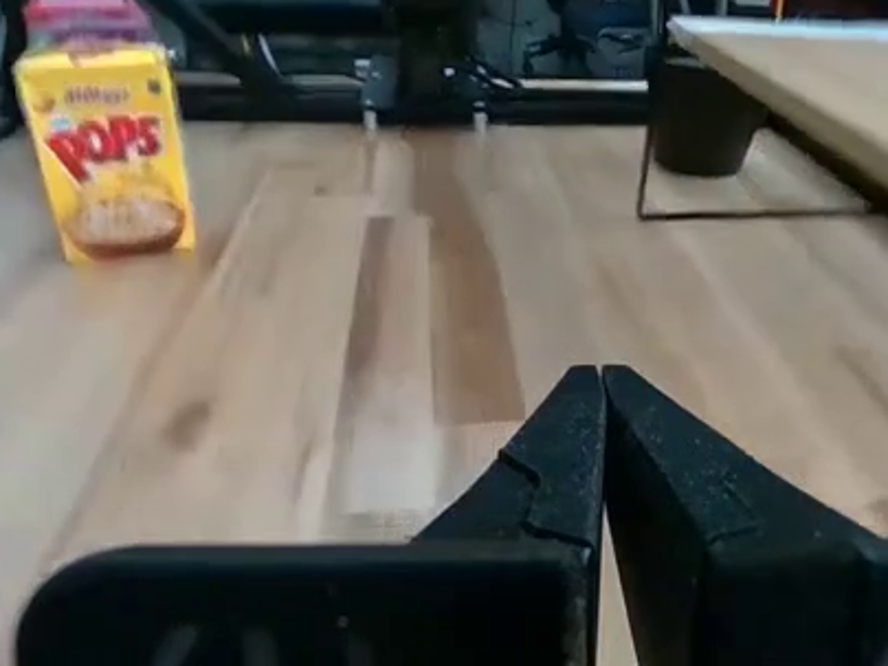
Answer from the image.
- length (the yellow box) (cm): 12.3
